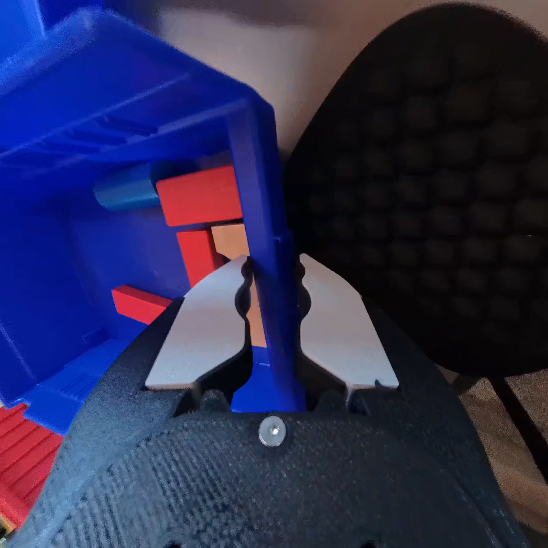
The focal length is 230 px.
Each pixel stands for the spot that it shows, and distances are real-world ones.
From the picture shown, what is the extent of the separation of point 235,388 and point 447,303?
0.12 meters

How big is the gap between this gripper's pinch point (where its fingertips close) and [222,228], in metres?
0.04

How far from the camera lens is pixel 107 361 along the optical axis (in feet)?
0.86

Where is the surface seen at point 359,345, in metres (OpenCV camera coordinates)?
(0.027, 0.023, 0.074)

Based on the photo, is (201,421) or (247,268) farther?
(247,268)

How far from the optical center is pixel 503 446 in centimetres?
95.2

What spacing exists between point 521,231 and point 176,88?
156 millimetres

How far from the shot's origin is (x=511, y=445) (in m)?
0.94

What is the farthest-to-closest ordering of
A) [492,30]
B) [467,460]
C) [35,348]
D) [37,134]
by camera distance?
[35,348] → [37,134] → [492,30] → [467,460]

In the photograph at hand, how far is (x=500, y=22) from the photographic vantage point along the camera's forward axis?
0.279 feet

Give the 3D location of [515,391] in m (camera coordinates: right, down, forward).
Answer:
(0.906, 0.441, 0.862)

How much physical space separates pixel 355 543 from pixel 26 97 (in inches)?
6.07

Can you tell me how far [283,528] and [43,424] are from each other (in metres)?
0.28

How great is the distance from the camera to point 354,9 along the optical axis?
0.11m

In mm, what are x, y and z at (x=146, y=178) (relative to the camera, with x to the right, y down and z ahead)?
(-88, -66, 159)

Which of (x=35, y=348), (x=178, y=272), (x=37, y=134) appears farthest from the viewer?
(x=35, y=348)

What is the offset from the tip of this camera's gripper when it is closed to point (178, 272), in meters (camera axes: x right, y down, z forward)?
(-0.088, 0.008, 0.068)

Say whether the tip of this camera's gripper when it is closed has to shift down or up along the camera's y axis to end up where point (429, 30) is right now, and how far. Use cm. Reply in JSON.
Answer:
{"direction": "up", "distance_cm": 8.8}

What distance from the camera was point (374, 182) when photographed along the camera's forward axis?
0.385 feet

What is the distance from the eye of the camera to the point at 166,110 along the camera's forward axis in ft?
0.33

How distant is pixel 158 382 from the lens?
63 millimetres

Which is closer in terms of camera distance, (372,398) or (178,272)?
(372,398)

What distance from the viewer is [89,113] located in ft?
0.32

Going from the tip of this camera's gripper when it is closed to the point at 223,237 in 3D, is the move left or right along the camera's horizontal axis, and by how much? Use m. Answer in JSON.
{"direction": "left", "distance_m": 0.033}

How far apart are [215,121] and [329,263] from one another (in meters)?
0.10

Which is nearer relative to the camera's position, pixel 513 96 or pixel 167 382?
pixel 167 382

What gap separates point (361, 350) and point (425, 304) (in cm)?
8.2
